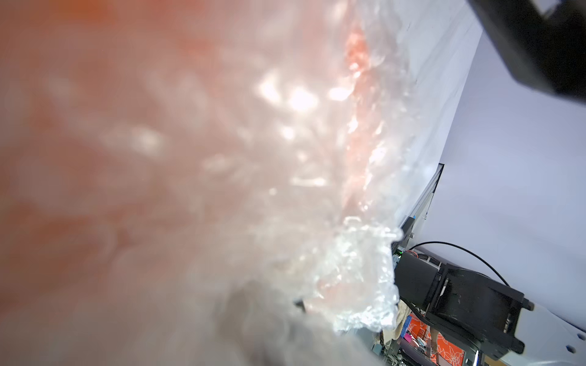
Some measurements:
**Question:** What depth would a depth sensor at the camera report for point column 529, row 144? Give it in inches. No need to be exact.
**Answer:** about 16 in

**Question:** hey which is further back, point column 430, row 264 or point column 506, row 270
**Answer:** point column 506, row 270

**Question:** please estimate depth for point column 421, row 282
Give it in inches. No need to be exact.
**Answer:** about 12 in

**Question:** Give the depth of point column 515, row 219 relative to the camera. Give it in inches. No need to be exact.
**Answer:** about 18 in

**Question:** What's the camera depth reading for point column 515, row 296? Give it in inches. No need to be exact.
**Answer:** about 10 in

